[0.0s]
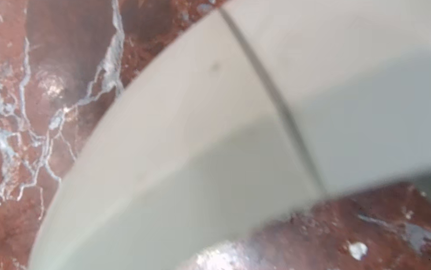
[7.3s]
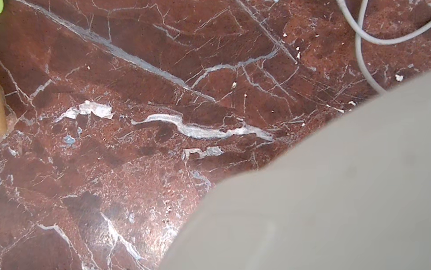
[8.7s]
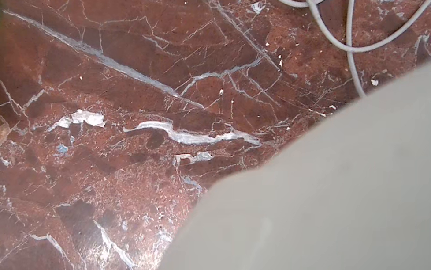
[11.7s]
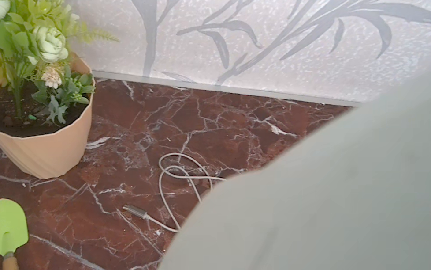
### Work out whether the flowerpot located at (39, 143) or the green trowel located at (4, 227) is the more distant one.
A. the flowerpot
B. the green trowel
B

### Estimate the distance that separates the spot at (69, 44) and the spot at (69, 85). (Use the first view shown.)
1.2 cm

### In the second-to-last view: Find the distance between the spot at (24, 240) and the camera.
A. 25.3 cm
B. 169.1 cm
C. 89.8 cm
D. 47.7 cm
A

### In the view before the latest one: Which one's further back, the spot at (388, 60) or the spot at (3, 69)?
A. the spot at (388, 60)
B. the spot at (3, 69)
A

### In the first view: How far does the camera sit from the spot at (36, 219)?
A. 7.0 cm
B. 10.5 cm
B

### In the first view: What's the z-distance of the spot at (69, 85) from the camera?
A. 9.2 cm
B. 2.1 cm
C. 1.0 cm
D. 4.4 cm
A

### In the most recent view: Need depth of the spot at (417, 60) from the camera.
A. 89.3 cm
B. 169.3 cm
A

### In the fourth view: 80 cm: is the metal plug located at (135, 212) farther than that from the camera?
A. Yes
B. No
B

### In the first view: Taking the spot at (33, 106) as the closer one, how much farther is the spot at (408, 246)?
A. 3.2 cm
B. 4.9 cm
A

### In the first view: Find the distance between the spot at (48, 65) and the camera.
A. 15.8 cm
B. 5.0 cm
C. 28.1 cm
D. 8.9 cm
D

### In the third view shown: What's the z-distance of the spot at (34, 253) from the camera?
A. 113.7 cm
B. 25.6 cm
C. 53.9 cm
B

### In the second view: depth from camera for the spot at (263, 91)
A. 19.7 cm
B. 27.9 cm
B

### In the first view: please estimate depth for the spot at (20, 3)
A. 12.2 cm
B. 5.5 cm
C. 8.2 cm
C

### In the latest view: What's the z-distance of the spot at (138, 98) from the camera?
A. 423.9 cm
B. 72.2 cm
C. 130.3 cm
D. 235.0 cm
B

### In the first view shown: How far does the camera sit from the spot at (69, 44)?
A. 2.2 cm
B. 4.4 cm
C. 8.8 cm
C

